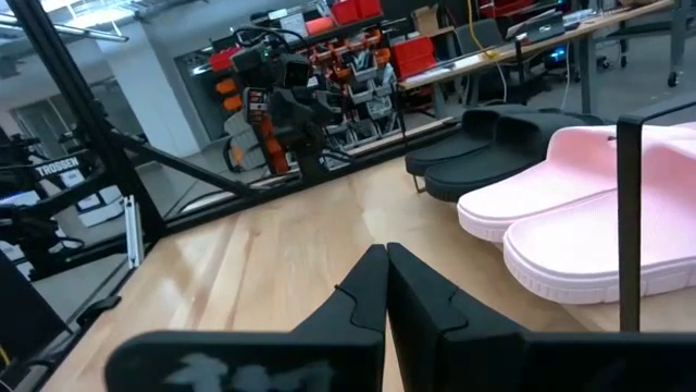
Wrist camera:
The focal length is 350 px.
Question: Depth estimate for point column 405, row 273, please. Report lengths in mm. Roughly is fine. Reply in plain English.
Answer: The camera is 82 mm from point column 405, row 273.

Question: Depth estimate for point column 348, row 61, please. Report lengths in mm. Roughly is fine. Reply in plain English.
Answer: The camera is 2201 mm from point column 348, row 61.

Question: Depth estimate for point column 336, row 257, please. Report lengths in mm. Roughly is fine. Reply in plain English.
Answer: The camera is 405 mm from point column 336, row 257.

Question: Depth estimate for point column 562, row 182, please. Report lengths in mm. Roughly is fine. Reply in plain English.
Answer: The camera is 329 mm from point column 562, row 182.

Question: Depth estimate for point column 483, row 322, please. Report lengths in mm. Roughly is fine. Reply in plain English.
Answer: The camera is 60 mm from point column 483, row 322.

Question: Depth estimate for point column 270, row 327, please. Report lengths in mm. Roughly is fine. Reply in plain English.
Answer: The camera is 335 mm from point column 270, row 327.

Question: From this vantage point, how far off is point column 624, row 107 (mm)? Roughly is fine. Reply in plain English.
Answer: 2217 mm from the camera.

